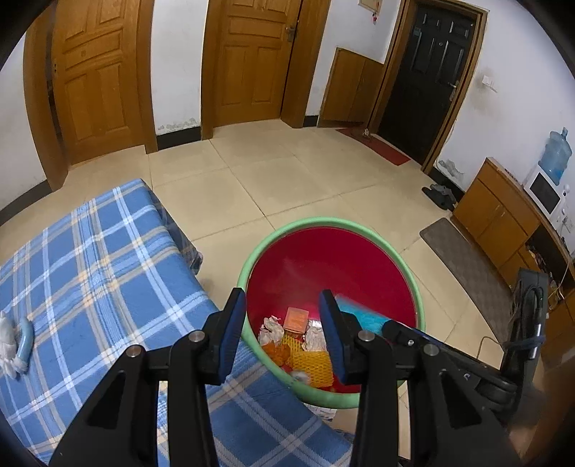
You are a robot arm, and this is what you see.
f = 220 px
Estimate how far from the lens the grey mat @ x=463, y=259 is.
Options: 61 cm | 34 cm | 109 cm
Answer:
109 cm
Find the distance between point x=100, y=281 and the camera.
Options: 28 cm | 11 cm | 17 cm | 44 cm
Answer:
17 cm
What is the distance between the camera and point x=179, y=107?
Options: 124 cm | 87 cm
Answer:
124 cm
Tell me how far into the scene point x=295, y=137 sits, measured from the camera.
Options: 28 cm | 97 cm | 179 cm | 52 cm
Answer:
179 cm
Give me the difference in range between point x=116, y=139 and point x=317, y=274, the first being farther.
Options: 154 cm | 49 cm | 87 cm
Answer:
87 cm
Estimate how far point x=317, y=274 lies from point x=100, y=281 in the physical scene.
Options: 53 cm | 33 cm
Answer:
33 cm
